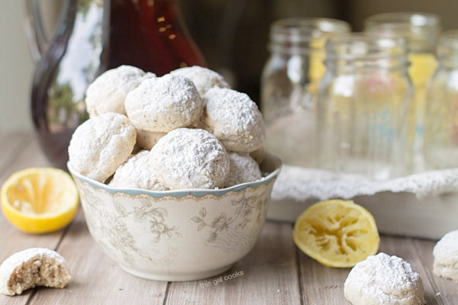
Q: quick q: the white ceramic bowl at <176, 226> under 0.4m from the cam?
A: No
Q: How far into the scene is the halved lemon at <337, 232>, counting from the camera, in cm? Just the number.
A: 73.0
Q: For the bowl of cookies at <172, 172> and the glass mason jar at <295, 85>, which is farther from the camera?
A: glass mason jar
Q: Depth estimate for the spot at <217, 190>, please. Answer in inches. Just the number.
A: 25.8
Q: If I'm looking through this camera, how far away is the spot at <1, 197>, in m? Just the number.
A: 0.775
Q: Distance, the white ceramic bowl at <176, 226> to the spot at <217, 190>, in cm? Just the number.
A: 3.9
